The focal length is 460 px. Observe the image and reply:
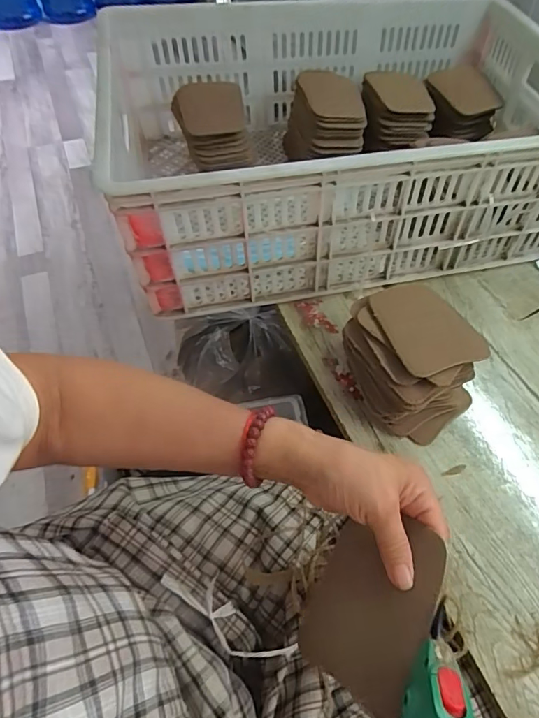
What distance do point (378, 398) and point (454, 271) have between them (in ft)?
0.882

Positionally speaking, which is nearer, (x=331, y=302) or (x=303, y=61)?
(x=331, y=302)

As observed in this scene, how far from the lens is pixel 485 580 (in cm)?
38.7

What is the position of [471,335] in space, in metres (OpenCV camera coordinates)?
(0.196, -0.024, 0.424)

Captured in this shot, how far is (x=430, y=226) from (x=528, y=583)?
390 mm

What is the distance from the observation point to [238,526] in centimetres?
45.0

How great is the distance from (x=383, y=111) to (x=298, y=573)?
64.4cm

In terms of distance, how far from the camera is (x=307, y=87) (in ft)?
2.469

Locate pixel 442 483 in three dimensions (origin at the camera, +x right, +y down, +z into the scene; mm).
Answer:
(173, 121, 438)

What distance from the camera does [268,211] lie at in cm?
47.2

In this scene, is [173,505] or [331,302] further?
[331,302]

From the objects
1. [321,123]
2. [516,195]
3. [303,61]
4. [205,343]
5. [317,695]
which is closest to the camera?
[317,695]

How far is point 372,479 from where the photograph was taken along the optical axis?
0.303m

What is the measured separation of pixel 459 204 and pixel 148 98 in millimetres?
534

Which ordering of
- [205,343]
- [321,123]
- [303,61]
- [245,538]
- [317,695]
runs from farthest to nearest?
[205,343]
[303,61]
[321,123]
[245,538]
[317,695]

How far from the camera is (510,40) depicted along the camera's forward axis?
672 mm

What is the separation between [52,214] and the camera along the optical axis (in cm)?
175.0

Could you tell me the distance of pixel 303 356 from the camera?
1.758 feet

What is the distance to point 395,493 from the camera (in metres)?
0.305

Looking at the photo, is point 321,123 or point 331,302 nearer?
point 331,302

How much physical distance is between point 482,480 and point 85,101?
262.9cm

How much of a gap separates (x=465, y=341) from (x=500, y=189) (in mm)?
221

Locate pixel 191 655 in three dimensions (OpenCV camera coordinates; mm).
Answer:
(-51, 203, 329)
